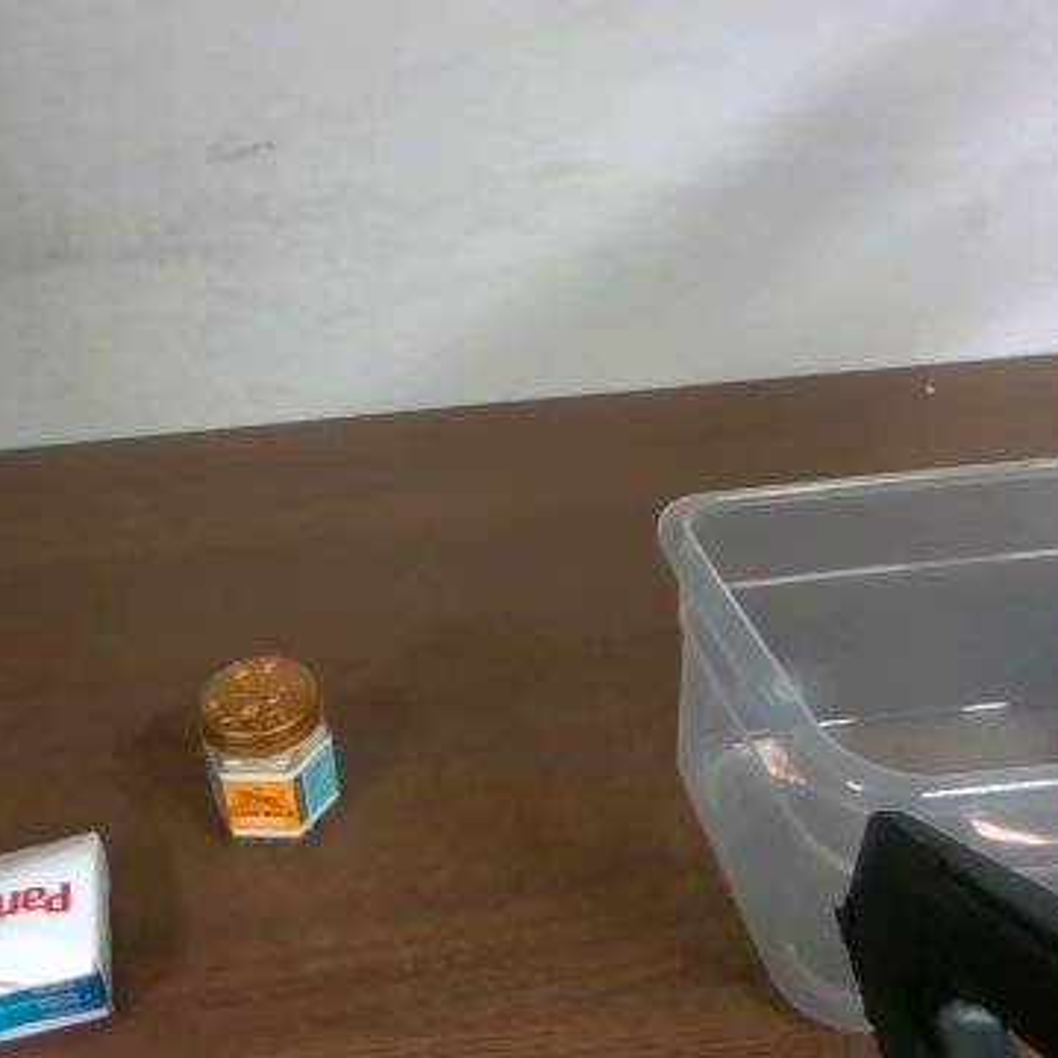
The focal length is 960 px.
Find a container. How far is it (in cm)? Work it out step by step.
Pixel: (260, 700)
Edges: (254, 661), (283, 835)
Size in the image = √((283 - 254)² + (835 - 661)²) = 176 px
True size ≈ 5.8 cm
Depth = focal length · true size / size in the image = 960 · 5.8 / 176 = 31.6 cm
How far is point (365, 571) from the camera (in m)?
0.465
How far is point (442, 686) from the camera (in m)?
0.387
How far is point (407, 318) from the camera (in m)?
0.594
